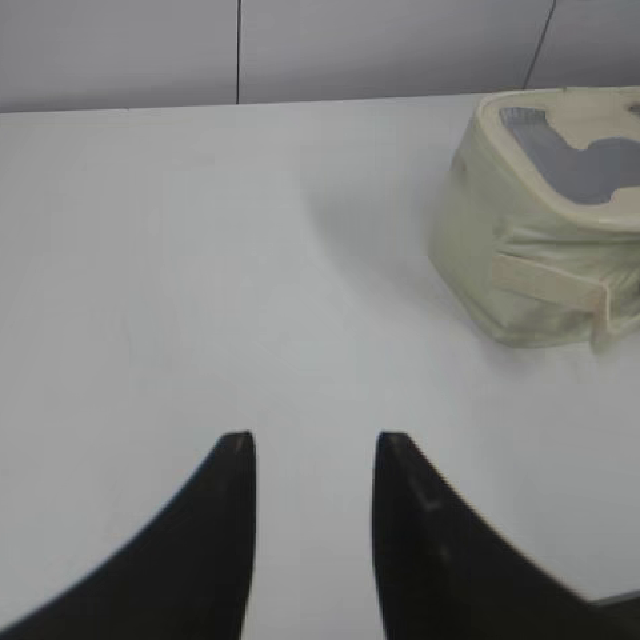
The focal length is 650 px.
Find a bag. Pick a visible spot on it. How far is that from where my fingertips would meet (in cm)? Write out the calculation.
Where the fingertips would meet: at (315, 478), depth ≈ 12.0 cm
Bag: at (580, 215), depth ≈ 39.1 cm
Ahead = object depth - fingertip depth = 39.1 - 12.0 = 27.1 cm
Right of the fingertips ≈ 16.2 cm
Down from the fingertips ≈ -8.4 cm
Total distance = √(ahead² + right² + down²) = √(27.1² + 16.2² + (-8.4)²) = 32.7 cm
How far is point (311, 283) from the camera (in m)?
0.525
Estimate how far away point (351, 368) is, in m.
0.470
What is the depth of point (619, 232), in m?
0.395
